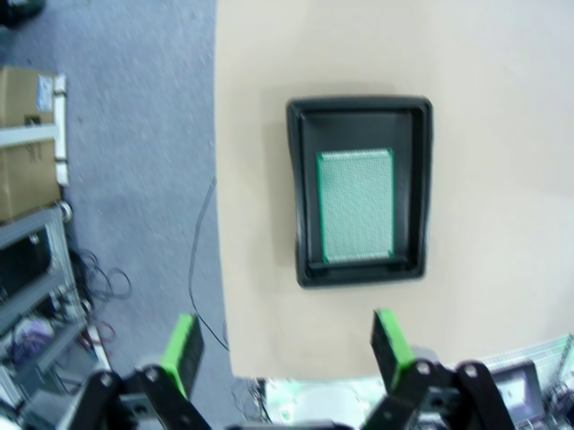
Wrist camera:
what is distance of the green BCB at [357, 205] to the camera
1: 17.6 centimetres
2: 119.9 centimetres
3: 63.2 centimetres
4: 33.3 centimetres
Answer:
4
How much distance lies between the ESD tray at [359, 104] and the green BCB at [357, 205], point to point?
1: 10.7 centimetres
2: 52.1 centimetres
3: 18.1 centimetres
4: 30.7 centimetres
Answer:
1
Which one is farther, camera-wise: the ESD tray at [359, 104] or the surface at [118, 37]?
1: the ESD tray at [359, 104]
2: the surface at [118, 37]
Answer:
2
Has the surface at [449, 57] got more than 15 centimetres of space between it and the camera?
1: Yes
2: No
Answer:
1
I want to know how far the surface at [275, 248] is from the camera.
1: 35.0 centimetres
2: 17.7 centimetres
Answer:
1
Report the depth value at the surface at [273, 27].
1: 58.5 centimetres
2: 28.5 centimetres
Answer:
2
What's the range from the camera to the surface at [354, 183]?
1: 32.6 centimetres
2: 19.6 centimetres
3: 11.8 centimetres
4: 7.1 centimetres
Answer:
1
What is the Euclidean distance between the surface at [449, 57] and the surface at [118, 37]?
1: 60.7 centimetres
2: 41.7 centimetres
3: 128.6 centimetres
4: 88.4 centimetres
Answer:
3
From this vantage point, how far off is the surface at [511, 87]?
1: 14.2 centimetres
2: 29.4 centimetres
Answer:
2
